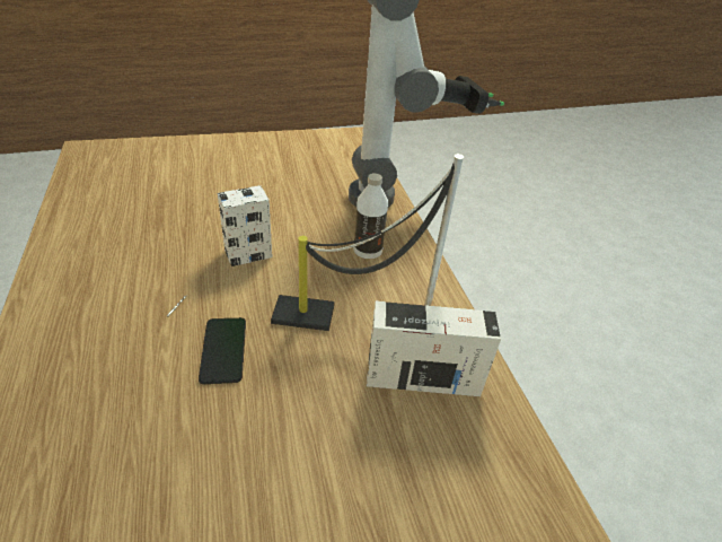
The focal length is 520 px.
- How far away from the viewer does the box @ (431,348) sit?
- 33.4 inches.
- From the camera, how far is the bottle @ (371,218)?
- 44.3 inches.
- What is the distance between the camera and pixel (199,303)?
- 41.4 inches.
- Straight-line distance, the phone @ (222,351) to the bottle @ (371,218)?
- 16.6 inches.
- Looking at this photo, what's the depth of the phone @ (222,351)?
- 37.4 inches.
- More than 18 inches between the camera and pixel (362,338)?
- Yes.
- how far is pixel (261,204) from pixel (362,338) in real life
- 13.7 inches.
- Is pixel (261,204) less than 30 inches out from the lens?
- No.
